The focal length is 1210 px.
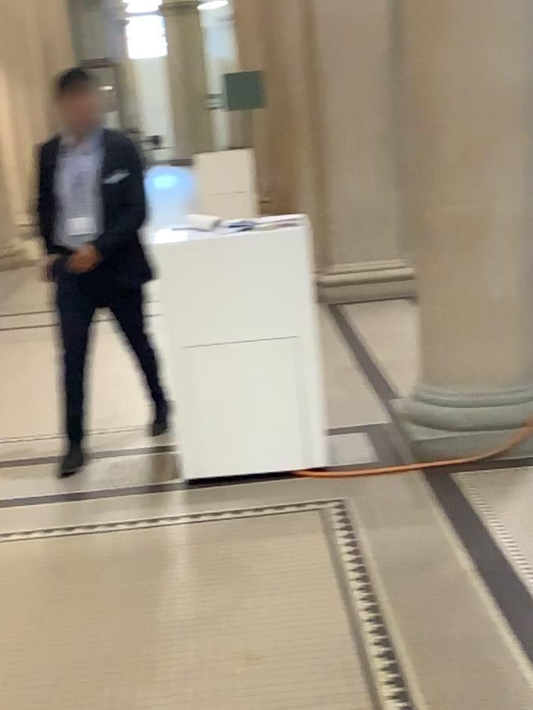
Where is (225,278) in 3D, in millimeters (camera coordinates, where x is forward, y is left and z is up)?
(4738, 162, 294)

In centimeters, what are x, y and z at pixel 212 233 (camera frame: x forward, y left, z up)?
(475, 21, 47)

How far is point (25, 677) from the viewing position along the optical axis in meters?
3.27

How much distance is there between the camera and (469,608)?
3.47 m

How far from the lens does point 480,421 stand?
498 centimetres

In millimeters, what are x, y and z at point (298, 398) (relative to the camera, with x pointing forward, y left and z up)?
(4865, -129, -175)

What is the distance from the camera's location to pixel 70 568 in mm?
4063

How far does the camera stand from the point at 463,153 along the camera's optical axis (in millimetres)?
4741

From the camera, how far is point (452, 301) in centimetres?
489

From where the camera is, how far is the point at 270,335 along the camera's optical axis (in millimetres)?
4774

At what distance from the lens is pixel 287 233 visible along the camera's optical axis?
15.6 feet

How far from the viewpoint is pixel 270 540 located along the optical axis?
164 inches
